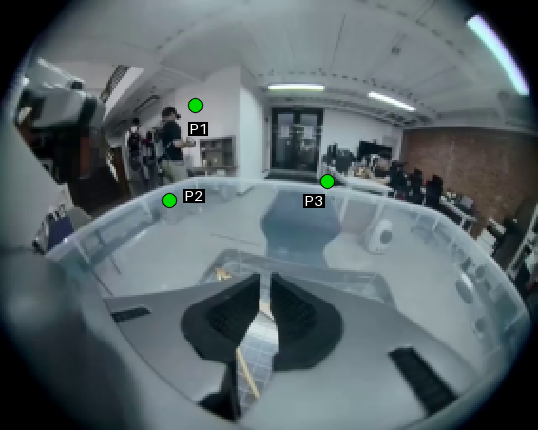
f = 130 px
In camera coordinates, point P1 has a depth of 2.10 m.
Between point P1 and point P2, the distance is 3.37 m.
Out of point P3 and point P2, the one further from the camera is point P3.
